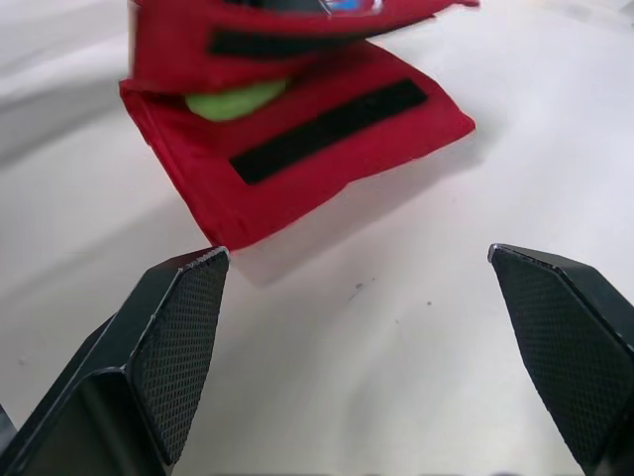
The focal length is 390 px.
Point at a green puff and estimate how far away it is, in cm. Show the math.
Position in the image: (236, 103)
Edge pixels: (190, 110), (278, 95)
Span in the image = sqrt((278 - 190)^2 + (110 - 95)^2) = 89 px
Real span: about 5.4 cm
Distance = focal length * real span / span in the image = 390 * 5.4 / 89 = 23.7 cm
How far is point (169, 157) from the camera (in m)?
0.220
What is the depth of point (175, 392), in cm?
6.7
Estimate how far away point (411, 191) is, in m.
0.244
